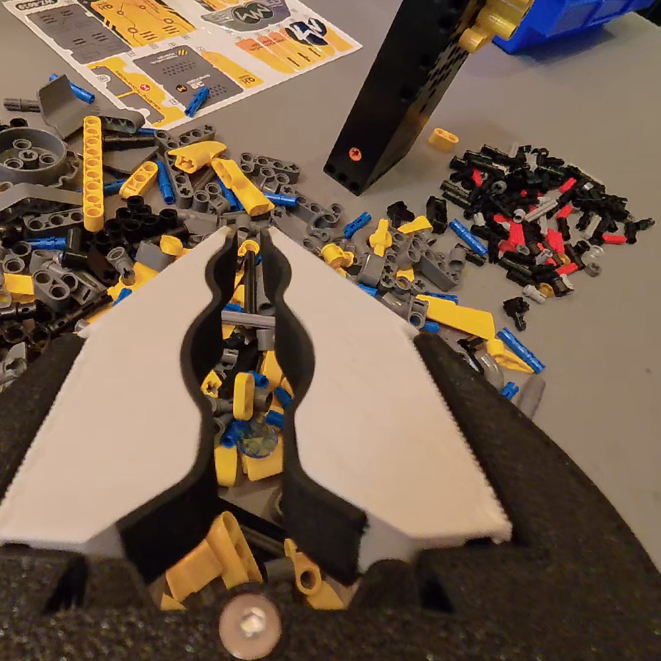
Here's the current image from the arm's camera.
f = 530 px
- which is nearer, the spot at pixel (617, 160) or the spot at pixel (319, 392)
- the spot at pixel (319, 392)
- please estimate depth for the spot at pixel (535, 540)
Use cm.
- approximately 7.1 cm
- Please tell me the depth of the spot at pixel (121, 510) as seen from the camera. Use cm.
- approximately 6.5 cm
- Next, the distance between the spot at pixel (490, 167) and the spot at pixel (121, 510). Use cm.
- approximately 30.4 cm
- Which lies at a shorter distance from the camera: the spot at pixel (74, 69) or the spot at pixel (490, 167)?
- the spot at pixel (74, 69)
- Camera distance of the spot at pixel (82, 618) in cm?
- approximately 5.2 cm
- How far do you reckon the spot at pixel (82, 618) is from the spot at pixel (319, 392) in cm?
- approximately 4.5 cm
